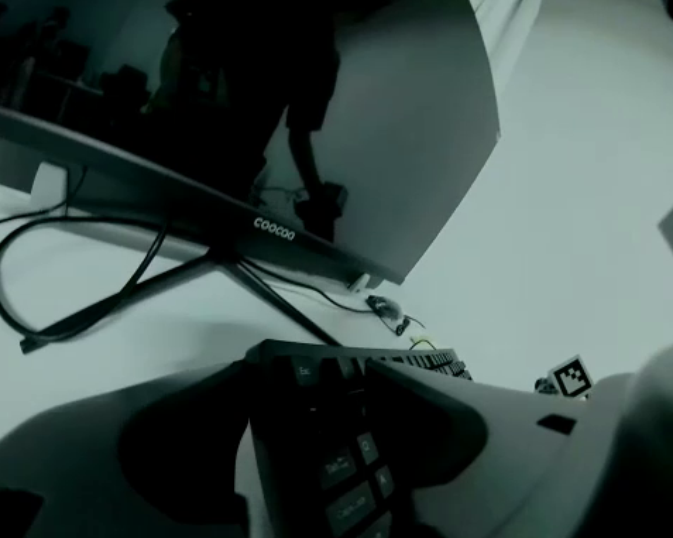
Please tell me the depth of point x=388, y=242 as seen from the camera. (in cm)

Close to 31.3 centimetres.

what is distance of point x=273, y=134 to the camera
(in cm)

Around 13.5 centimetres.

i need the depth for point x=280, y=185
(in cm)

16.4 centimetres or so.

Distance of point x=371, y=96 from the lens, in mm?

Roughly 157 millimetres.

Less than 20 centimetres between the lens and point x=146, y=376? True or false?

true

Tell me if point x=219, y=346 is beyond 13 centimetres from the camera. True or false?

true

